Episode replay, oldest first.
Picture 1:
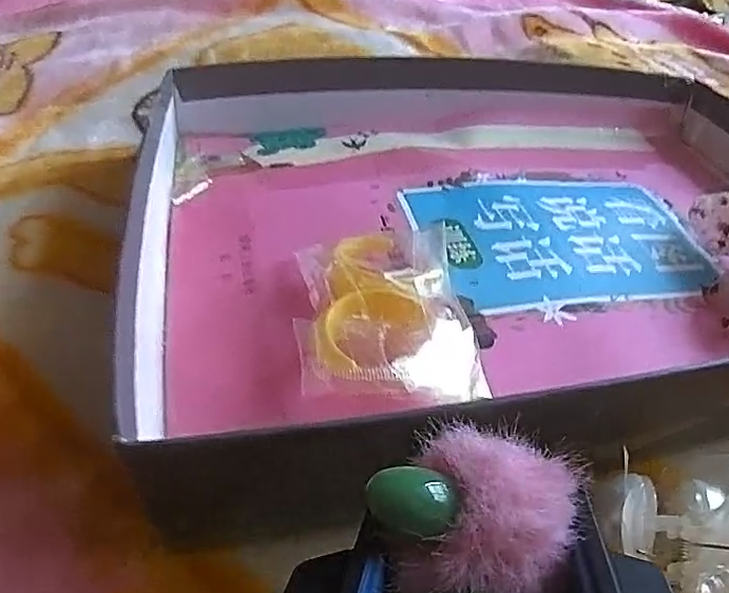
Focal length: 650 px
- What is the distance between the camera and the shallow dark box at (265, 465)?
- The shallow dark box at (265, 465) sits about 127 millimeters away.
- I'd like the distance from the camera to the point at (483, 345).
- About 200 millimeters.
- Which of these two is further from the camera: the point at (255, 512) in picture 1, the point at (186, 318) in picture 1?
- The point at (186, 318) in picture 1.
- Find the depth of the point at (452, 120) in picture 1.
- It's 331 millimeters away.
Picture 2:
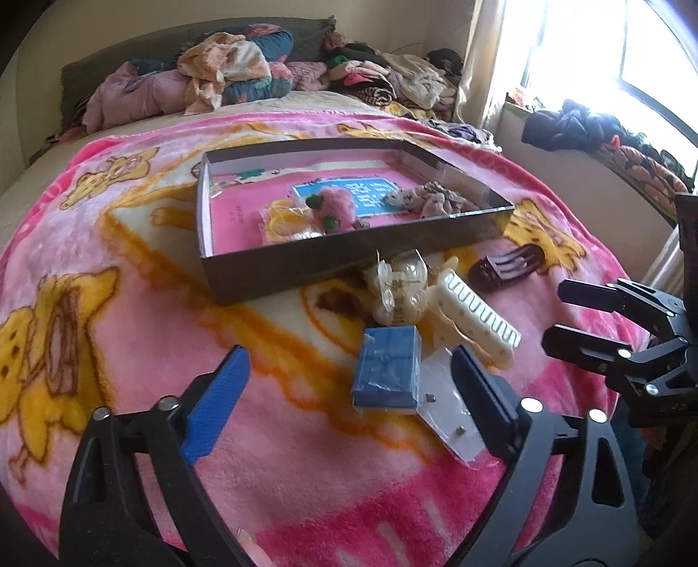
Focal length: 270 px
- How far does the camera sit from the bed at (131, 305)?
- The depth is 142 millimeters.
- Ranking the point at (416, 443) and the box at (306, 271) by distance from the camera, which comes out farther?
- I think the box at (306, 271).
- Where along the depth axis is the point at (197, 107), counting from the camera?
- 760 millimeters.
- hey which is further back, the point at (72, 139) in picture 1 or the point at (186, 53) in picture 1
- I think the point at (186, 53) in picture 1.
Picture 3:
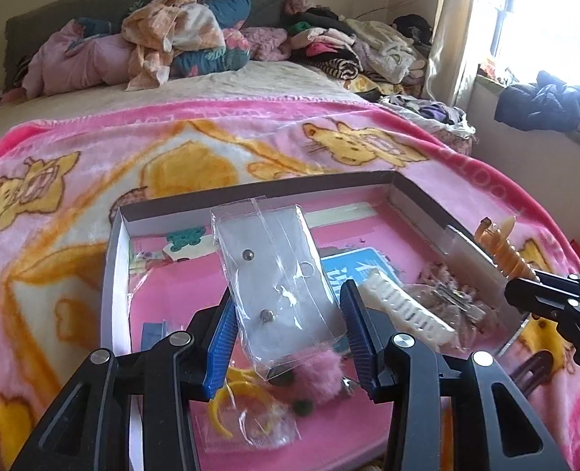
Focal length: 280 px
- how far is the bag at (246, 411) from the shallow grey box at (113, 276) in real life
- The distance is about 124 millimeters.
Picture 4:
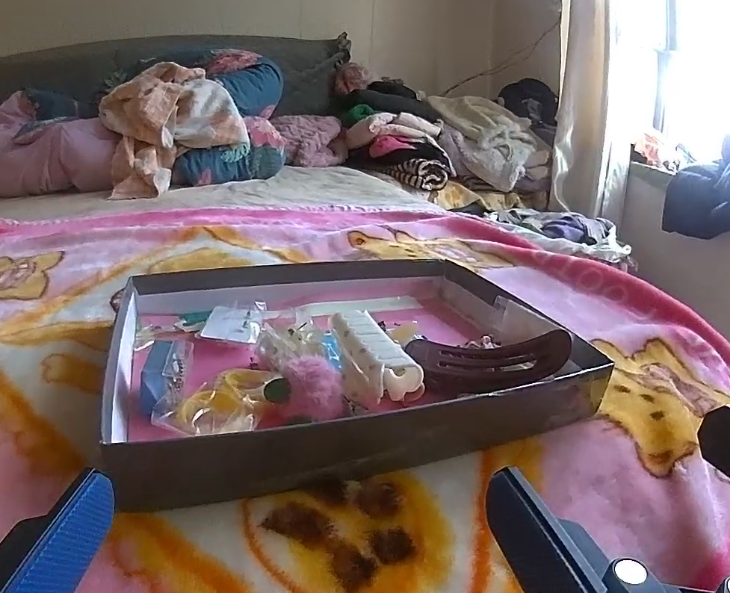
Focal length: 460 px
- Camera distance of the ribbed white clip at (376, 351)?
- 258 millimeters, roughly.
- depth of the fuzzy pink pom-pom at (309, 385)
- Its depth is about 234 millimeters.
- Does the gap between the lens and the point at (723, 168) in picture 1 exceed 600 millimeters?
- No
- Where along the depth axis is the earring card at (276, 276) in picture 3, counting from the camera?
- Looks like 111 millimeters.
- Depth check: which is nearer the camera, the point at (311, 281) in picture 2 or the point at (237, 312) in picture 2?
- Going with the point at (237, 312) in picture 2.
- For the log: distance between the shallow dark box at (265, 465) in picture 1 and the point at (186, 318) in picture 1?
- Roughly 93 millimeters.
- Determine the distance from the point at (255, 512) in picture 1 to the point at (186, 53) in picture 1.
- Around 368 millimeters, point to point.
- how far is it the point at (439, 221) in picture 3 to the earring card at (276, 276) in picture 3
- About 223 millimeters apart.
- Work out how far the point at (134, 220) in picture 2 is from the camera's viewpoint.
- Depth: 212 millimeters.
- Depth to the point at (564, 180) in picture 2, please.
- Approximately 1120 millimeters.
